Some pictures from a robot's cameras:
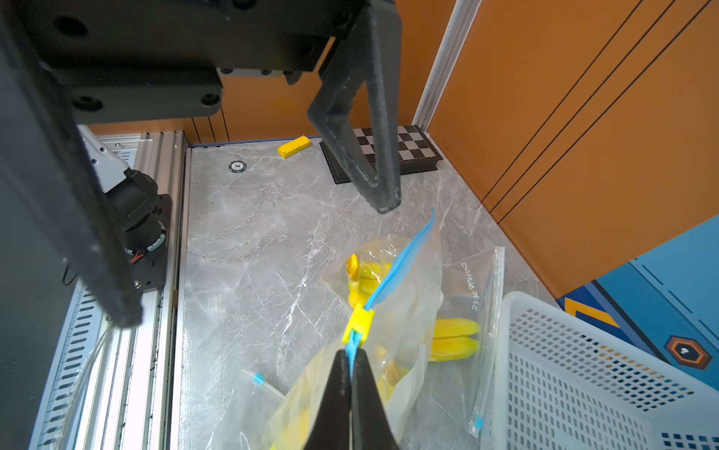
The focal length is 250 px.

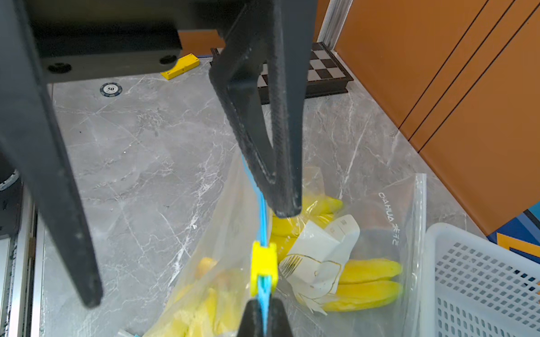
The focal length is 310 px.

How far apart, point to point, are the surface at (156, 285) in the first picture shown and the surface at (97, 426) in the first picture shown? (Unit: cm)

17.4cm.

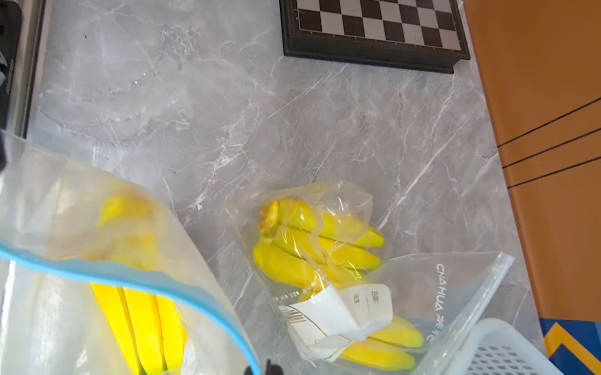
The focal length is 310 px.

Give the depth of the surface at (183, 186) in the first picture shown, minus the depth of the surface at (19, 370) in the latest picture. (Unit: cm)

28.1cm.

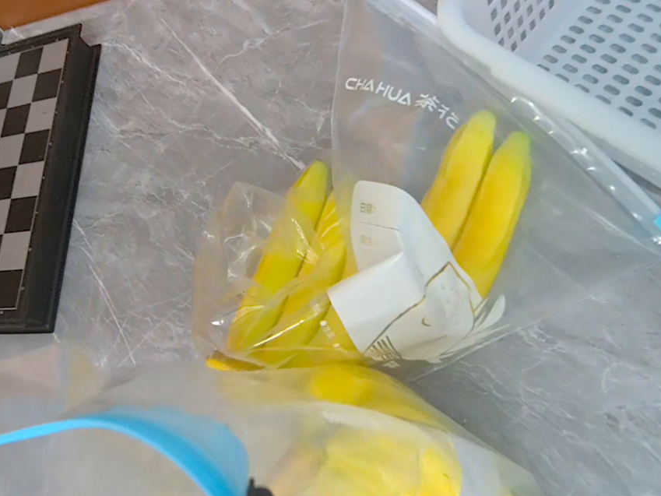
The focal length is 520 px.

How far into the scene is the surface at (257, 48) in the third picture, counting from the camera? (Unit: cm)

48.6cm.

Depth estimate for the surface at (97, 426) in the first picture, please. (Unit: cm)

31.6cm.

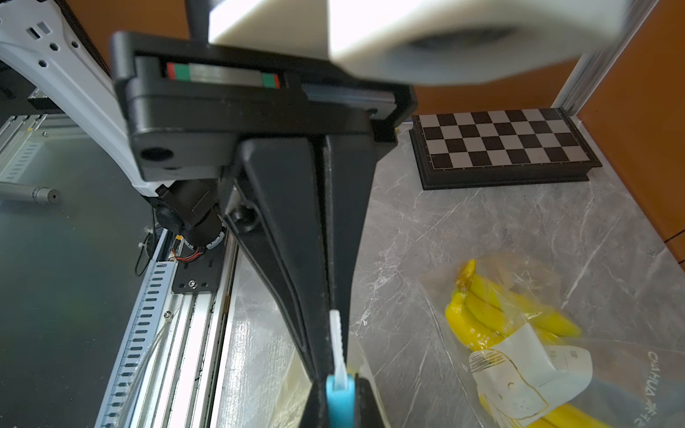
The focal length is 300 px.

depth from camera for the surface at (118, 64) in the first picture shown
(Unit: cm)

8.8cm.

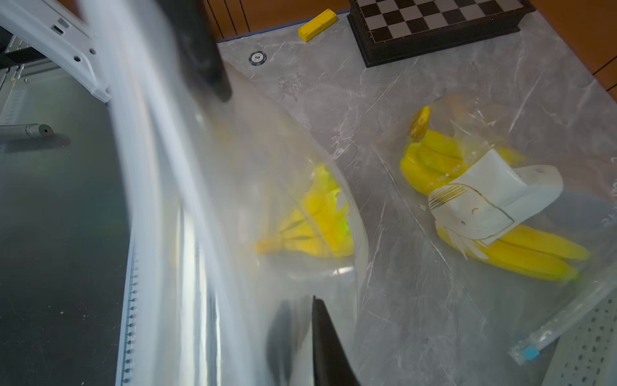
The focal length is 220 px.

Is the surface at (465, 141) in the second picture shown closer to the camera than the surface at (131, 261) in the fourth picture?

No.

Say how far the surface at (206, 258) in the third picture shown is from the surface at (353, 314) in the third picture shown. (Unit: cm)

19.2cm.

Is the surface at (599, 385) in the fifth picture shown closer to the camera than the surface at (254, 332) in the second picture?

No.

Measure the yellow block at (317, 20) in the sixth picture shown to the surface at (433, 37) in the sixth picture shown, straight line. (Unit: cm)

24.6cm.

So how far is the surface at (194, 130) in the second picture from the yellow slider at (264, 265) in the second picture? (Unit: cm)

51.9cm.

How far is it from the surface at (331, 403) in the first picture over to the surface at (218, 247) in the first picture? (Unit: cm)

48.3cm.

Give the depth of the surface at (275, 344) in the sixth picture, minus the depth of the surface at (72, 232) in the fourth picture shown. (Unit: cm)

-42.9cm.

